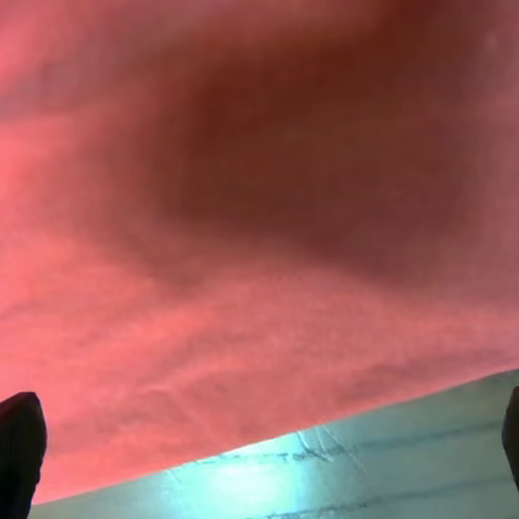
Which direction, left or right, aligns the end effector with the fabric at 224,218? Left.
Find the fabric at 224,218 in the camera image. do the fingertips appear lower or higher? Lower.
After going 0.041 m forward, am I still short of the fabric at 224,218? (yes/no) Yes.
